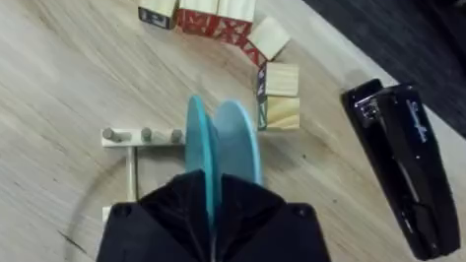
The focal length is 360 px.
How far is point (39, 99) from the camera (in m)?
0.32
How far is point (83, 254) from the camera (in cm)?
32.0
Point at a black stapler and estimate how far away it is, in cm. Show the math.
Location: (407, 167)
Opposite edges: (372, 79), (449, 253)
Size in pixels = √((449 - 372)² + (253 - 79)²) = 190 px
True size ≈ 17.6 cm
Distance from the camera = focal length · true size / size in pixels = 360 · 17.6 / 190 = 33.3 cm
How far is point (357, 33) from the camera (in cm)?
130.2
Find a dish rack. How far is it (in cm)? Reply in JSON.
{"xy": [145, 138], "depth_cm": 30.0}
